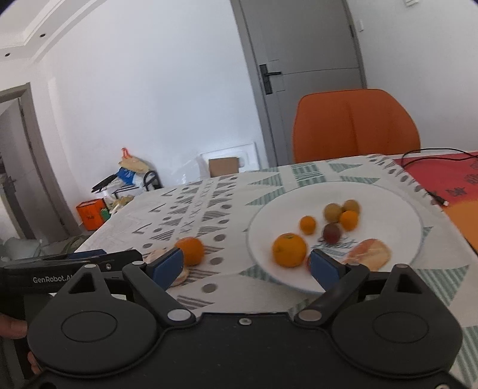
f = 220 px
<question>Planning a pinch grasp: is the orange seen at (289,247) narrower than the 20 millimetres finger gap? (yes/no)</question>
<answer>No.</answer>
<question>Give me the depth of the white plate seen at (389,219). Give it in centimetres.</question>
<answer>23.5</answer>
